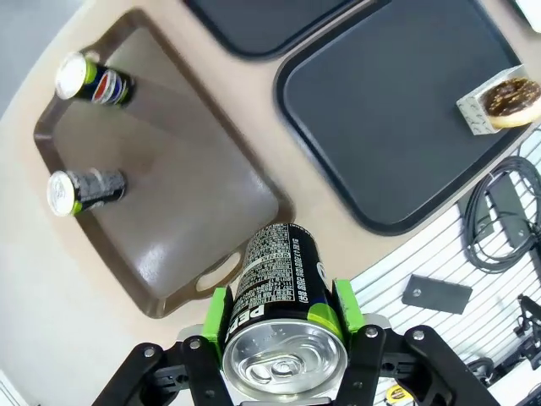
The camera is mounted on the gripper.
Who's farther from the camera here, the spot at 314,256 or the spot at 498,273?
the spot at 498,273
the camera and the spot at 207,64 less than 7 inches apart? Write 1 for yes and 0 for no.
0
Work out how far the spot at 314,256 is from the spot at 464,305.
21.8 inches
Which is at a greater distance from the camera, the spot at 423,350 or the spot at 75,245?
the spot at 75,245
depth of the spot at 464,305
20.5 inches
